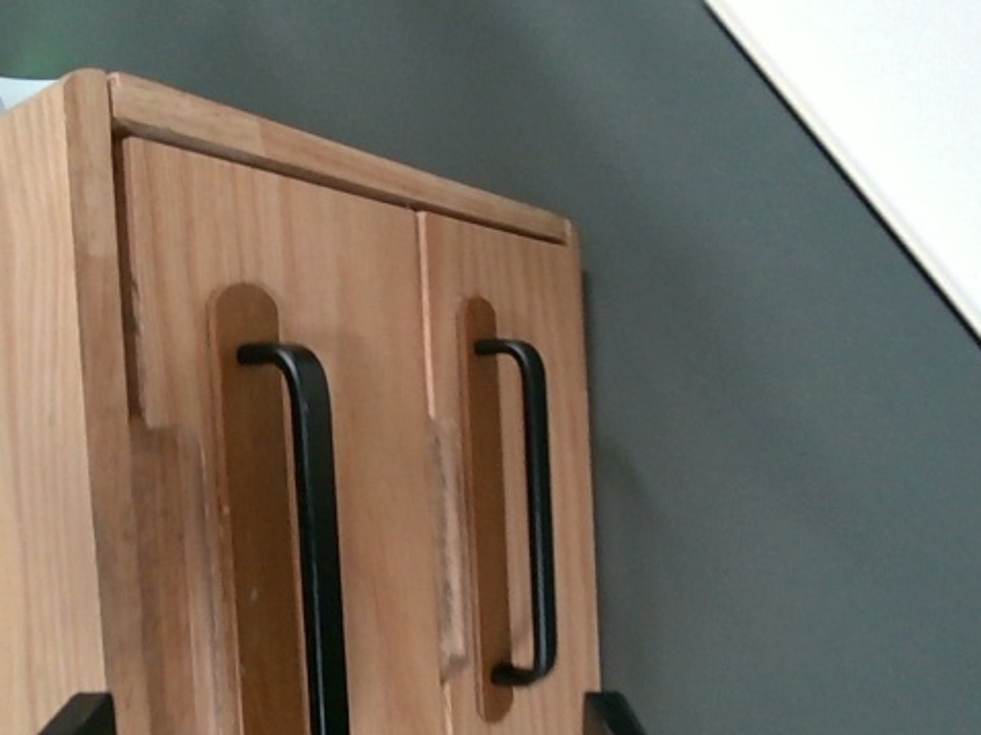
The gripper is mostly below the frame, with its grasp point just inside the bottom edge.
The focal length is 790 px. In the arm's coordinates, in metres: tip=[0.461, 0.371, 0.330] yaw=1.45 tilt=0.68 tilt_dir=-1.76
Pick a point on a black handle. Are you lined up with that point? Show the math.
Black handle: pixel (296, 362)
Where the gripper would land if it went straight down: (786, 482)
Error right in the picture ~ -0.081 m
Error up in the picture ~ 0.068 m
Picture right, in the arm's axes = (cos(yaw), sin(yaw)) = (cos(1.45), sin(1.45)) = (0.121, 0.993)
Picture up, in the arm's axes = (-sin(yaw), cos(yaw)) = (-0.993, 0.121)
Move = error right * picture right + error up * picture up = -0.081 * (0.121, 0.993) + 0.068 * (-0.993, 0.121) = (-0.077, -0.072) m
Target = tip + move = (0.461, 0.371) + (-0.077, -0.072) = (0.384, 0.299) m
Length of the move = sqrt((-0.077)**2 + (-0.072)**2) = 0.105 m
Lined up (within 0.02 m)? 0.105 >= 0.02, so no
